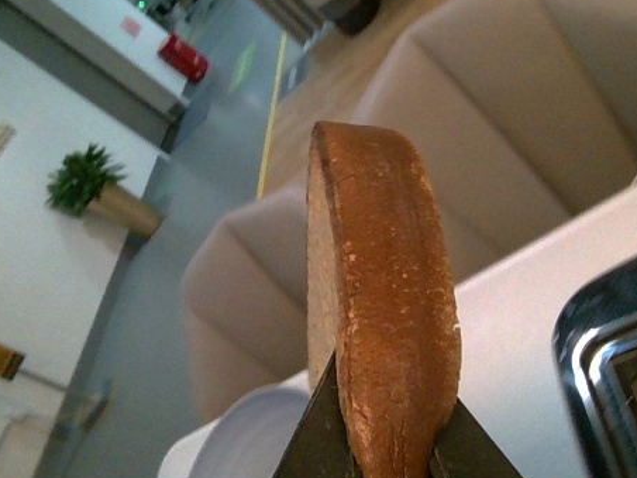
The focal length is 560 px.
- Give the pixel coordinates of the bread.
- (381, 312)
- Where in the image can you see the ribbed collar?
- No ribbed collar visible
